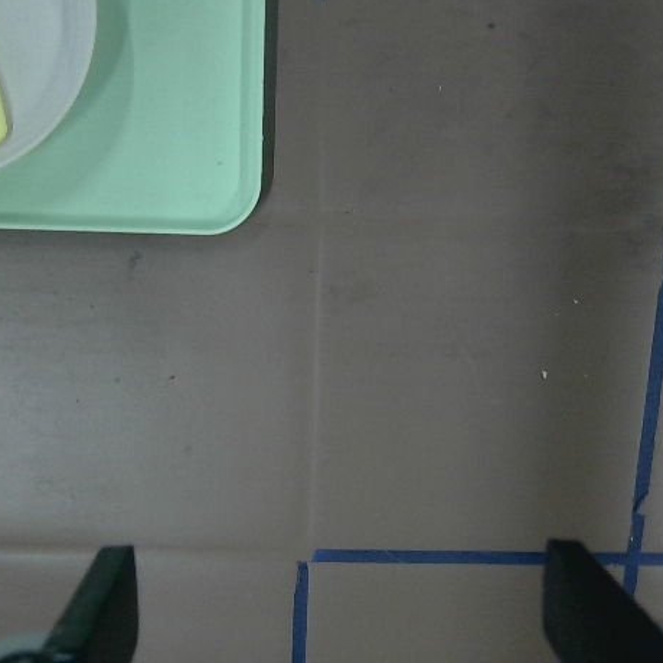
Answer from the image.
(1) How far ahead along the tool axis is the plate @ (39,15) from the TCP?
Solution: 27.0 centimeters.
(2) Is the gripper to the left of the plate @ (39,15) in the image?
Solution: No.
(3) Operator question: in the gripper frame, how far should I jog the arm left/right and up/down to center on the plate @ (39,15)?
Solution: 16.5 centimeters to the left, then 21.7 centimeters up.
